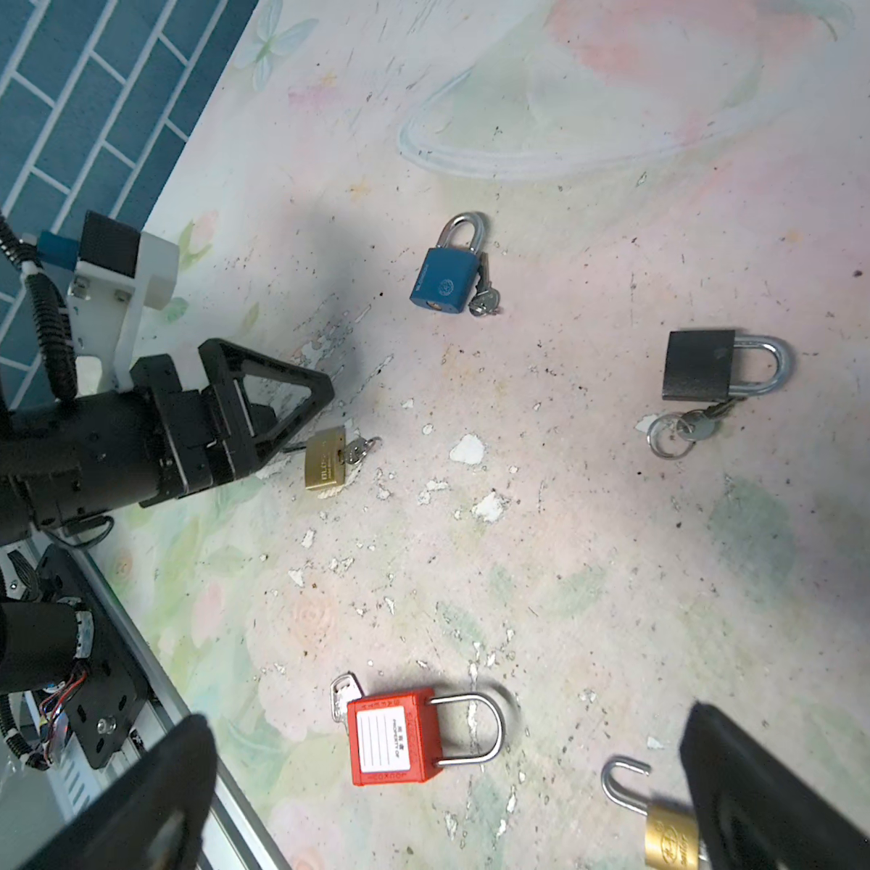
**Scanning the image from left to right, is the red padlock at pixel 394,726 passed before the black padlock at pixel 699,364?**
Yes.

**Would moving the black padlock at pixel 699,364 a bit to the right, as the camera sees it, bring it sideways closer to the red padlock at pixel 394,726?**
No.

